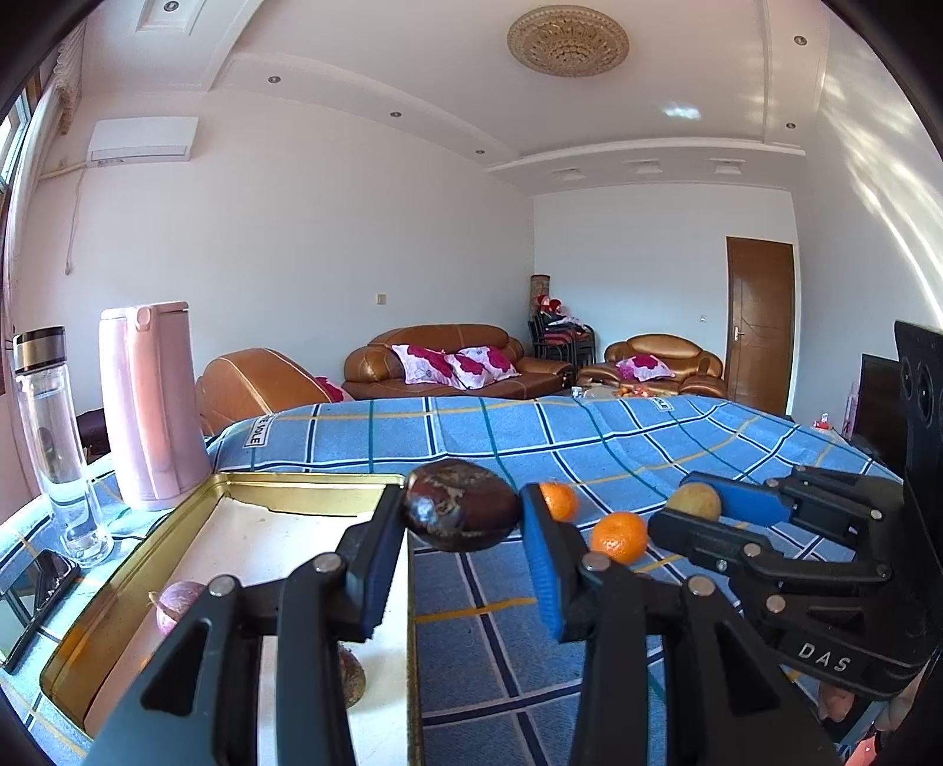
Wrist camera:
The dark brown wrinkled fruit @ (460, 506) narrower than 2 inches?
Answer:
yes
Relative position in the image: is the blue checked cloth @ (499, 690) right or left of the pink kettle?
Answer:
right
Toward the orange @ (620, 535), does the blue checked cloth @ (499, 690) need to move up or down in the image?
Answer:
up
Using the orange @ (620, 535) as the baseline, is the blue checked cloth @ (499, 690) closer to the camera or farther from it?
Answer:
closer
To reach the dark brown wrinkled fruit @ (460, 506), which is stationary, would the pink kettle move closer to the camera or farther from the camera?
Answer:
closer
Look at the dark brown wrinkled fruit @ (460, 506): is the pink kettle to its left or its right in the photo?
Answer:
left
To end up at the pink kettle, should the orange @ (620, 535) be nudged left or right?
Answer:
left
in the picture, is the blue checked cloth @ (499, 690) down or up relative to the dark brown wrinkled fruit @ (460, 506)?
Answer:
down
